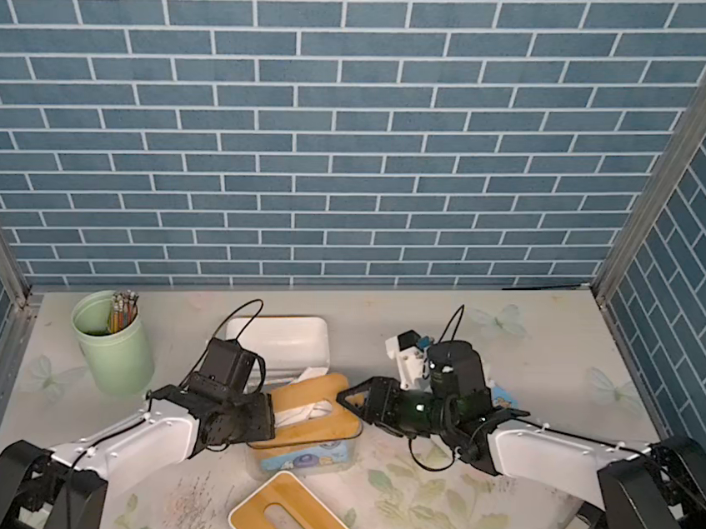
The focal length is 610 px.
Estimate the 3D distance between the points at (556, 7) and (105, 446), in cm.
83.5
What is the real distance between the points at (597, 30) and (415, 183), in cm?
34.2
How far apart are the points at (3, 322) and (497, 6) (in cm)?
103.1
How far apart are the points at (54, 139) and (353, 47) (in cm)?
50.2
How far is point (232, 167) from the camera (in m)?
1.053
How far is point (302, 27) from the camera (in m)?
0.872
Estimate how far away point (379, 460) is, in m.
0.992
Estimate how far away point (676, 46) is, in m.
0.902
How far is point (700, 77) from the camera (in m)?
0.940
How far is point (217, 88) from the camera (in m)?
0.943
